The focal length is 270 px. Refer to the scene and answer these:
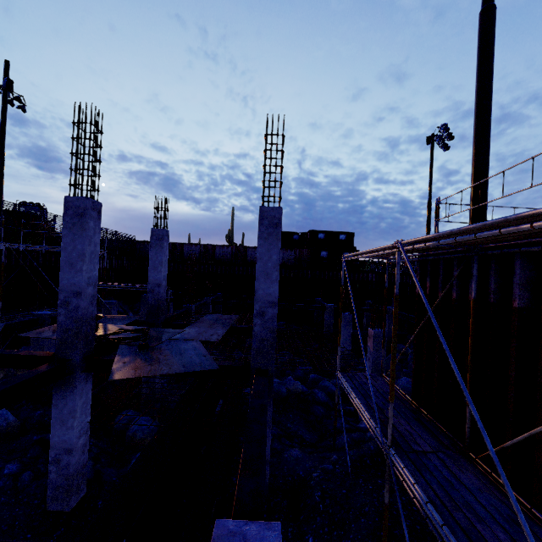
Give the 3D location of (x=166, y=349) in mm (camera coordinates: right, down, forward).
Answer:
(-3112, 2331, 8062)

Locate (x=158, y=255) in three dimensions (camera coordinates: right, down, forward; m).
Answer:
(-4.94, -0.69, 11.93)

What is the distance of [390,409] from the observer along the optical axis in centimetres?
518

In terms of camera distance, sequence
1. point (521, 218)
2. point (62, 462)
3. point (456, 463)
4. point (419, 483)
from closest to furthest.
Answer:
point (521, 218), point (419, 483), point (456, 463), point (62, 462)

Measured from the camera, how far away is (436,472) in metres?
4.61

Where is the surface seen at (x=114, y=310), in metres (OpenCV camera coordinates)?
(-9.93, 2.50, 17.22)

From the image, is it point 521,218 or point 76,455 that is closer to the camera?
point 521,218

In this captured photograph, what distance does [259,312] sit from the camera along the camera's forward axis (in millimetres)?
6922

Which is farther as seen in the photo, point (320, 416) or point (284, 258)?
point (284, 258)

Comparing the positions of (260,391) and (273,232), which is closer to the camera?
(260,391)

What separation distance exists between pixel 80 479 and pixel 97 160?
8567 millimetres

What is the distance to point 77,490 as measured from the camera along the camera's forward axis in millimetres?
7137

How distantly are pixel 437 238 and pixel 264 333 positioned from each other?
14.3ft

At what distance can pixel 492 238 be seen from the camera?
423 centimetres

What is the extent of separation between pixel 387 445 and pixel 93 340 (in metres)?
7.61

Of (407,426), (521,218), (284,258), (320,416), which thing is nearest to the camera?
(521,218)

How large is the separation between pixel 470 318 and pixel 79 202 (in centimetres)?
944

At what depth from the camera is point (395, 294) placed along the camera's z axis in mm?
5199

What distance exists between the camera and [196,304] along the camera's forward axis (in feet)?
61.8

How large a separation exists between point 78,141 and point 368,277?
97.7 feet

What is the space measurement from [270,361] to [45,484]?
7708 millimetres

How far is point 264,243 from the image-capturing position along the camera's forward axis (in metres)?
6.93

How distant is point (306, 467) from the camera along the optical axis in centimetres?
806
